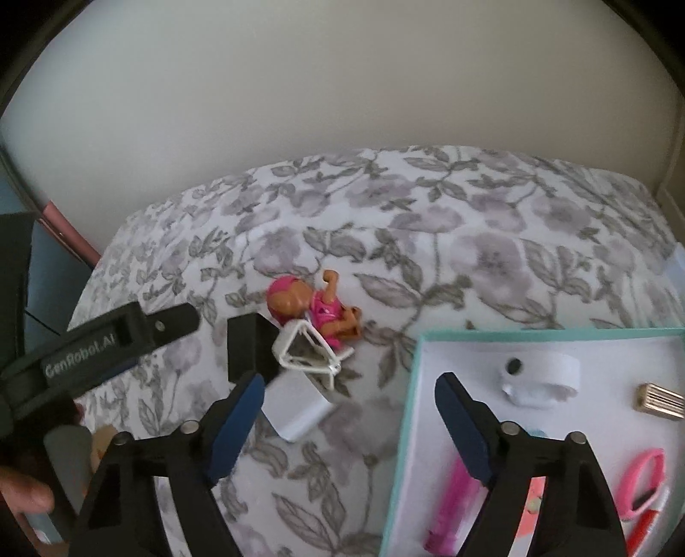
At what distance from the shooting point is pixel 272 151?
386 millimetres

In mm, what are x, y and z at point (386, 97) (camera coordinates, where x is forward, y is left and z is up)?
(281, -54, 282)

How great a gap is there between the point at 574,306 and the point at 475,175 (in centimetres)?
18.0

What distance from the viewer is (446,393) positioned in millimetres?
95

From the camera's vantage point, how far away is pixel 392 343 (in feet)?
0.622

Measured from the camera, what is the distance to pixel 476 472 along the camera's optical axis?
63mm

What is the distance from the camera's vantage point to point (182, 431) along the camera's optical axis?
6.5cm

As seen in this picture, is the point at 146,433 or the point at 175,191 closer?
the point at 146,433

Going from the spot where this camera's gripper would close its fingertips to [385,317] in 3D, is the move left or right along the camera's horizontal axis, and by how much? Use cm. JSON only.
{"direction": "right", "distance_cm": 2.8}

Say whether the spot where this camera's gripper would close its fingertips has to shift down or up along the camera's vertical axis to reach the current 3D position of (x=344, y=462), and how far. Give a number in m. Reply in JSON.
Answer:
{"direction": "down", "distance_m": 0.073}

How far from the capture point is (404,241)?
0.218 meters

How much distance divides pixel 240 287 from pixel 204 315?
0.054 metres

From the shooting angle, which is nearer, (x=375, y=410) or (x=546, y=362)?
(x=546, y=362)

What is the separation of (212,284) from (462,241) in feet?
0.857

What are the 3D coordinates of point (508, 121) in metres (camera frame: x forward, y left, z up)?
(0.253, -0.225, 0.252)

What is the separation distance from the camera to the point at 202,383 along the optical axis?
0.215 meters

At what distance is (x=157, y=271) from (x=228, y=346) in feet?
0.913

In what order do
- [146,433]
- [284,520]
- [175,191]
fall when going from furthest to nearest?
[175,191], [146,433], [284,520]

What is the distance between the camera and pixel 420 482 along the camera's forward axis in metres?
0.135

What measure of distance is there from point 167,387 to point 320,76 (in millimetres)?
440

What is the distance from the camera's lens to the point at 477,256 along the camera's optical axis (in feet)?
0.647

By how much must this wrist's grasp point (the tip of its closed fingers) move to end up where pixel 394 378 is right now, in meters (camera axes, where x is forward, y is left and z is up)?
(0.047, -0.032, -0.017)

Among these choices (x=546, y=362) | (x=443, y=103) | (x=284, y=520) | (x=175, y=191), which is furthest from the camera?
(x=175, y=191)

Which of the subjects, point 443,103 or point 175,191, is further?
point 175,191

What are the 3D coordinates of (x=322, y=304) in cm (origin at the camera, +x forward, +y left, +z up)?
(19.3, 1.9, -0.2)

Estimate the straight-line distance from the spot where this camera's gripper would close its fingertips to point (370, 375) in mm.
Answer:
58

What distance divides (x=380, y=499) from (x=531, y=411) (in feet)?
0.381
